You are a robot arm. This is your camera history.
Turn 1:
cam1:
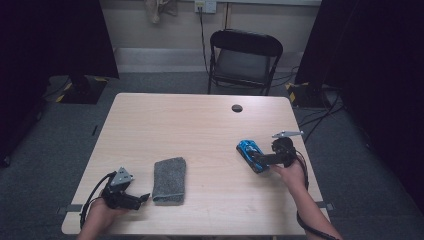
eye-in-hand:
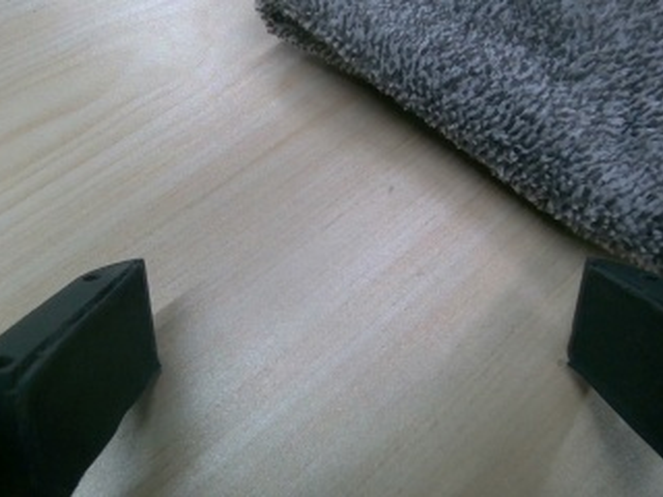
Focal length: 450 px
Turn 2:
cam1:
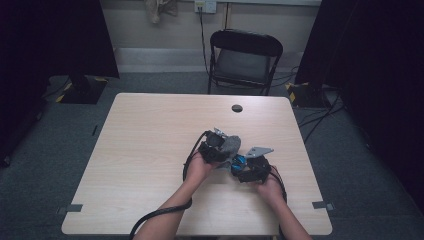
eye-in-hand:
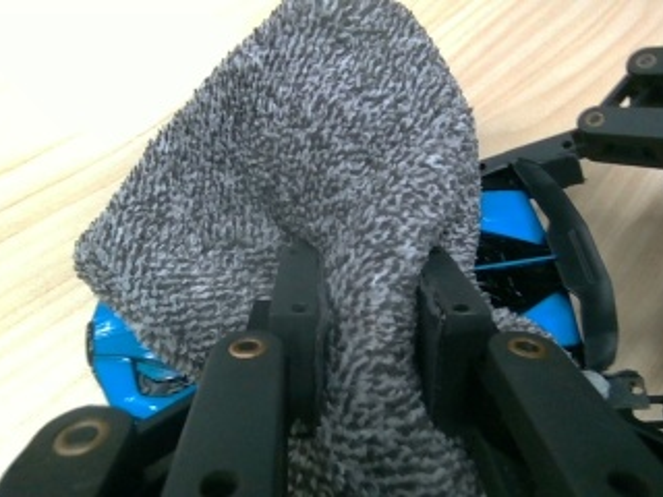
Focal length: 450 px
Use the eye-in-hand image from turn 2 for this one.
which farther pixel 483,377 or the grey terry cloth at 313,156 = the grey terry cloth at 313,156
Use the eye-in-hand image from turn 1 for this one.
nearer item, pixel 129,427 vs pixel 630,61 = pixel 129,427
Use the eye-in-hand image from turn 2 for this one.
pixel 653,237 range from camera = 19 centimetres
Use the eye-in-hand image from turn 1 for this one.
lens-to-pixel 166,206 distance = 12 centimetres
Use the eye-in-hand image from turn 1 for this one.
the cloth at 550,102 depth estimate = 11 centimetres
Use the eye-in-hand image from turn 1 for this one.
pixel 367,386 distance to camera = 10 centimetres
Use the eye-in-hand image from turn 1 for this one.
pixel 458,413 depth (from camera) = 10 centimetres
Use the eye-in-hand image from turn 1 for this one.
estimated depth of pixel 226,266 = 11 centimetres
